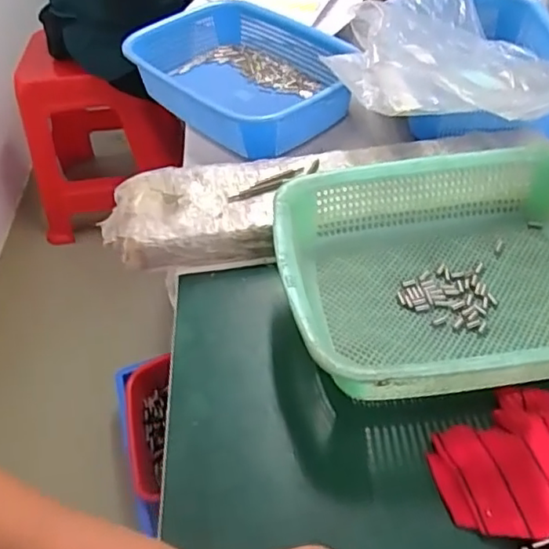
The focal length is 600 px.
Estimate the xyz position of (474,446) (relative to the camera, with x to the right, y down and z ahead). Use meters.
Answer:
(0.136, 0.115, 0.428)

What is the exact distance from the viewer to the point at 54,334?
1.629 metres

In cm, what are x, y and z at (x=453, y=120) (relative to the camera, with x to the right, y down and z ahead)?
(19.6, -17.1, 65.4)

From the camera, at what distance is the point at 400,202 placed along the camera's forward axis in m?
0.567

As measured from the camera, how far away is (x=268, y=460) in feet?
1.465

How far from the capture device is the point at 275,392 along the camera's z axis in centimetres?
49.1

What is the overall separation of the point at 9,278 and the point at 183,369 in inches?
49.90

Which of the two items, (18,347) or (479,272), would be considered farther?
(18,347)

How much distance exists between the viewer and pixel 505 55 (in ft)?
2.407

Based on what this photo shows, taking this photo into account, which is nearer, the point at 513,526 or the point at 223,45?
the point at 513,526

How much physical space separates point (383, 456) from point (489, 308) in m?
0.160

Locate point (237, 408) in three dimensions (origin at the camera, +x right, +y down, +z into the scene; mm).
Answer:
(-29, 102, 480)

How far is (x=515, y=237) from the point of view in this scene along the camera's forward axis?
0.576 meters

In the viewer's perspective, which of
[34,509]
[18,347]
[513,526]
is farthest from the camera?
[18,347]

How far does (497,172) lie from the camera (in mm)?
560

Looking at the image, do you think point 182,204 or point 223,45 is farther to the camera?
point 223,45

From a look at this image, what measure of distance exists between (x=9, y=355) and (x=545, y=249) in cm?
141.8

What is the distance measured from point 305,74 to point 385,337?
0.408 m

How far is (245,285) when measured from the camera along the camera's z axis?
56.4 cm

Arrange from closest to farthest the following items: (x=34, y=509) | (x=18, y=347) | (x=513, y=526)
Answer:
(x=34, y=509), (x=513, y=526), (x=18, y=347)

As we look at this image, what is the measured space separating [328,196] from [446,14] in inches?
16.20

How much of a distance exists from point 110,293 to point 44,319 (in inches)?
7.28

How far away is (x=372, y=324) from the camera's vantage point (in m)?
0.523
